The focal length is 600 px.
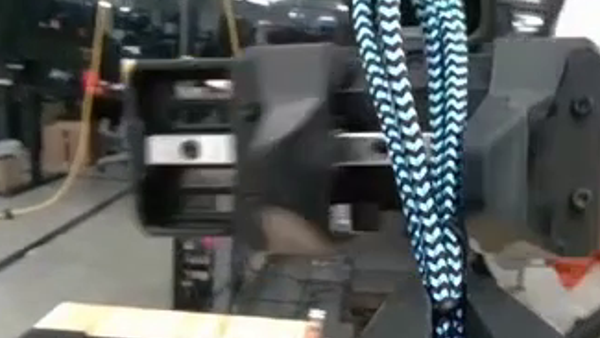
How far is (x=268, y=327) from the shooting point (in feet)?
2.485

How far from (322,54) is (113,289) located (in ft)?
9.415

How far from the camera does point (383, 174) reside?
7.24 inches

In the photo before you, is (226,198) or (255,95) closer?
(255,95)

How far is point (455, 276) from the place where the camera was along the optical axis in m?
0.094

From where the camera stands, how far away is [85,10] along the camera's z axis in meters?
4.508

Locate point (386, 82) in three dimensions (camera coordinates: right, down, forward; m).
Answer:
(0.015, -0.015, 0.104)

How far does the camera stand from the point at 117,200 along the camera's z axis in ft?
14.070

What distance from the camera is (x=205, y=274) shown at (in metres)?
2.550

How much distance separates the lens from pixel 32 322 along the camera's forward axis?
2.506m

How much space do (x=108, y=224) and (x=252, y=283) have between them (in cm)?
160.0

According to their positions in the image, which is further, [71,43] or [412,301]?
[71,43]

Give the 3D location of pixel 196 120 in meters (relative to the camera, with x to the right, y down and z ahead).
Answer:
(-0.033, -0.015, 0.204)

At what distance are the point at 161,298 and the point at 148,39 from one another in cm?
231.5

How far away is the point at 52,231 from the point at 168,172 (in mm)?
3658

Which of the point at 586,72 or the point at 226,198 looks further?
the point at 226,198

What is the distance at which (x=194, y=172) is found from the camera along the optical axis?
0.206 metres
